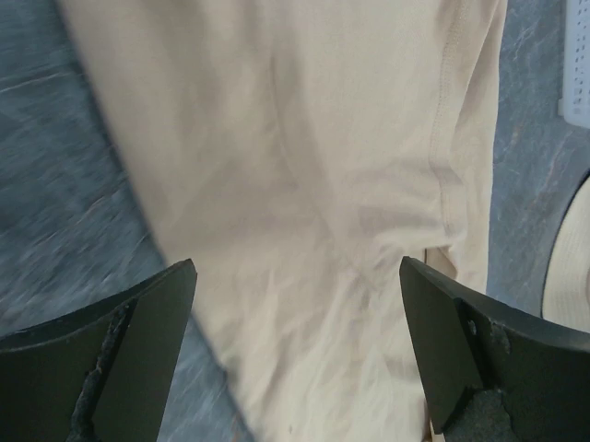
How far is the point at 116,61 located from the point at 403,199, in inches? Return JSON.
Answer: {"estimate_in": 7.1}
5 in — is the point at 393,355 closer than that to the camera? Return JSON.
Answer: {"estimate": false}
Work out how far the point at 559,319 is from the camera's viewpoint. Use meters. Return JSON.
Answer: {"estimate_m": 0.501}
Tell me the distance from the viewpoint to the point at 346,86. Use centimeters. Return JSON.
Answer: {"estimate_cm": 20.0}
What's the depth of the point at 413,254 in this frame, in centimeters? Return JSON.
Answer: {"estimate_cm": 26.6}
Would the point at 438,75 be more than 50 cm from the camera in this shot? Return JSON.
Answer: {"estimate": false}
